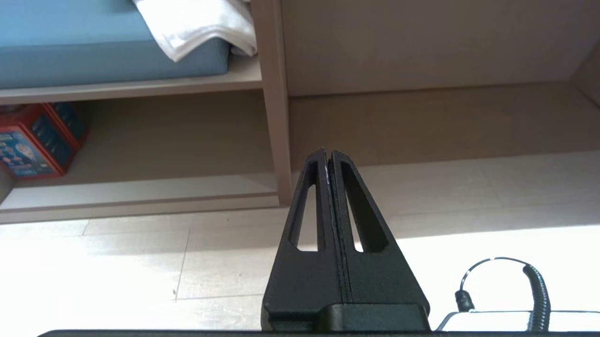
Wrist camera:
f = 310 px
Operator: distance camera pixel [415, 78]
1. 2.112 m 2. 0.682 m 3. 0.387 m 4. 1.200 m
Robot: 4
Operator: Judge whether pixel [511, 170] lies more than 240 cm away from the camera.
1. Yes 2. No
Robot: 2
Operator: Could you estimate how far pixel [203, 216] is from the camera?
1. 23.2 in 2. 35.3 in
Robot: 2
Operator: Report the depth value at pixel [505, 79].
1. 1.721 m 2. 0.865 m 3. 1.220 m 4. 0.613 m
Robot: 3
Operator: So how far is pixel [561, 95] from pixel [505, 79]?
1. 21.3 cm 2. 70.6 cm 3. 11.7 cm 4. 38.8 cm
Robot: 1
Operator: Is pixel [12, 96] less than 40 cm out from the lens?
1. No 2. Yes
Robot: 1
